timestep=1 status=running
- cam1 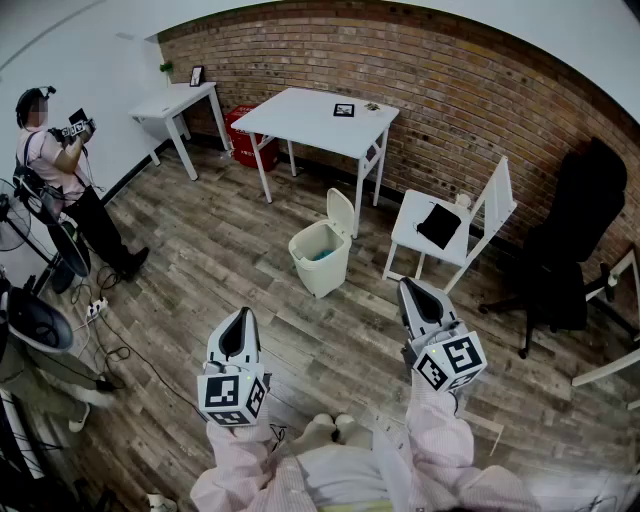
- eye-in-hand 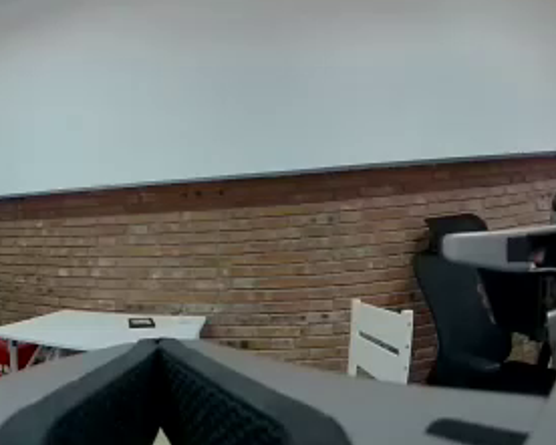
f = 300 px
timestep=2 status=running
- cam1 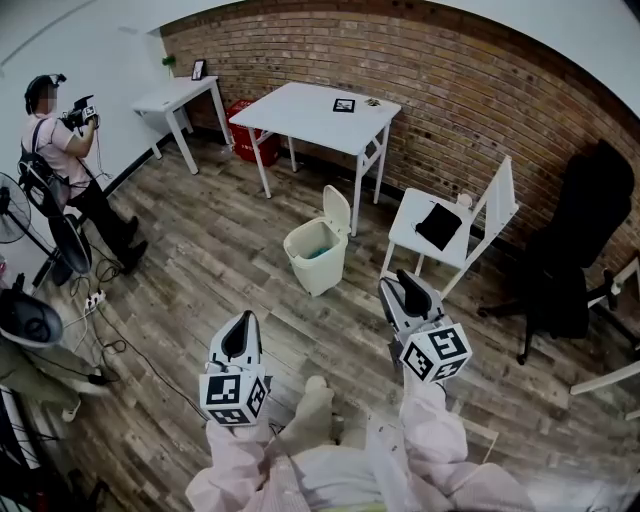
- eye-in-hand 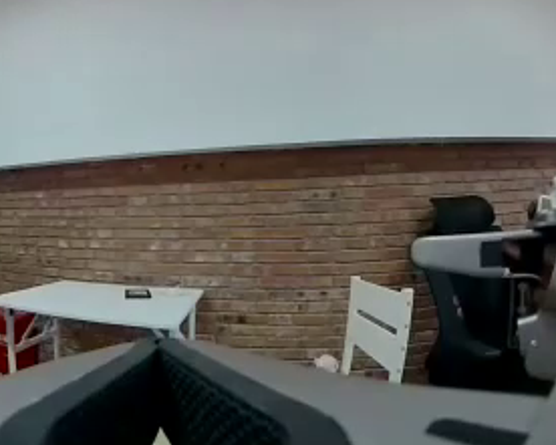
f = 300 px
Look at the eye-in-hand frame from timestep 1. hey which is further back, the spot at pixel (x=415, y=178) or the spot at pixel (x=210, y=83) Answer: the spot at pixel (x=415, y=178)
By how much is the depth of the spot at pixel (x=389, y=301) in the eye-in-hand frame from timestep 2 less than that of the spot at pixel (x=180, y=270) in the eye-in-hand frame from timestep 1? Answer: 1.6 ft
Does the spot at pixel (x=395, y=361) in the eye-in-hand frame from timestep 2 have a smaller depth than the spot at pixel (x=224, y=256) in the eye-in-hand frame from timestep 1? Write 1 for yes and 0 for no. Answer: 1
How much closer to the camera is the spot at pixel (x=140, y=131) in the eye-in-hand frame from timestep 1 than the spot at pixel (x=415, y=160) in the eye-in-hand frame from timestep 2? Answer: 0.7 ft
